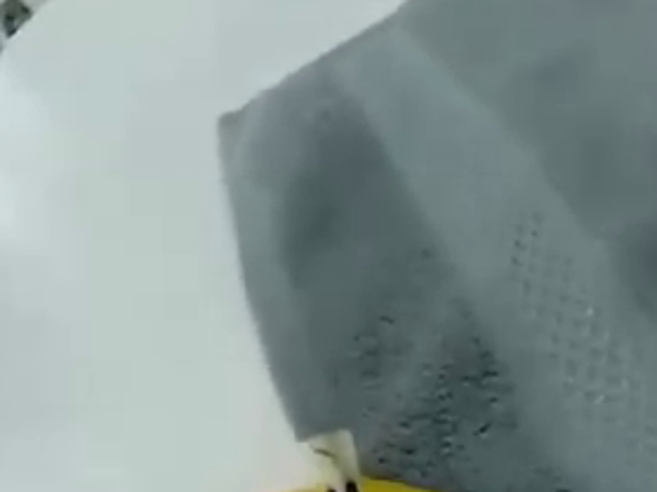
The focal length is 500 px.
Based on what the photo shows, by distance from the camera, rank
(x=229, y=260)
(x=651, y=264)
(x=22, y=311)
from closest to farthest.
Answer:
(x=651, y=264) < (x=229, y=260) < (x=22, y=311)

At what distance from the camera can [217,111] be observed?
0.240m

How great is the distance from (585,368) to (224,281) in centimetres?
12.4

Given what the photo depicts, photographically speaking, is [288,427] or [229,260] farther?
[229,260]

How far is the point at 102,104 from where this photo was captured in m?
0.327

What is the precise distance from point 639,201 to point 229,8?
0.922 feet

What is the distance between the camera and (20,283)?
10.35 inches

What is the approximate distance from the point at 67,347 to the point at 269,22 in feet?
0.672

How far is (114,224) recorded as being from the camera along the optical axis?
23.6 cm

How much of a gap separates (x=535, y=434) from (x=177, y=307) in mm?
135

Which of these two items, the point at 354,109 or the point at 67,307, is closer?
the point at 354,109

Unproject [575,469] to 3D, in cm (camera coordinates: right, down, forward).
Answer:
(5.8, 5.1, 9.8)

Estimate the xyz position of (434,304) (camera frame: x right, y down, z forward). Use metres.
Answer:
(0.030, 0.016, 0.137)

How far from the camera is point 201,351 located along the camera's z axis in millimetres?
169

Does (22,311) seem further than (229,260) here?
Yes

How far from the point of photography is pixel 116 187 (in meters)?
0.254

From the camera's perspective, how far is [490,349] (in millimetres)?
123

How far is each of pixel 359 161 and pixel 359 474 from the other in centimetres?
10.7

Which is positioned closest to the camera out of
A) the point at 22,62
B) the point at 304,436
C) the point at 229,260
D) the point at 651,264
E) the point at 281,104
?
the point at 651,264

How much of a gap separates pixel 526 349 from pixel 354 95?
12.5cm

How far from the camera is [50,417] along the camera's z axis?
0.631ft

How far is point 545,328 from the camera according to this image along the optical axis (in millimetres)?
119

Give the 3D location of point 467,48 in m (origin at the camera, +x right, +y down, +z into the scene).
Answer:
(0.055, -0.079, 0.183)
